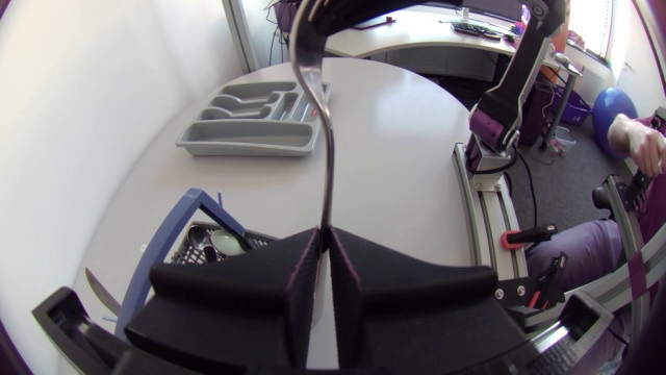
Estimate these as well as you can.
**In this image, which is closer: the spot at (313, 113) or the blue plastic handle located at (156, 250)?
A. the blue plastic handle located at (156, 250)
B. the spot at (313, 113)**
A

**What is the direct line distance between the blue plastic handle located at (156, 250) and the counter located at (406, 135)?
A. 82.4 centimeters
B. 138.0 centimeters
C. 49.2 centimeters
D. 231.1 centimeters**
C

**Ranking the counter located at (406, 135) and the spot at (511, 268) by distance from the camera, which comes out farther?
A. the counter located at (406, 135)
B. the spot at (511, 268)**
A

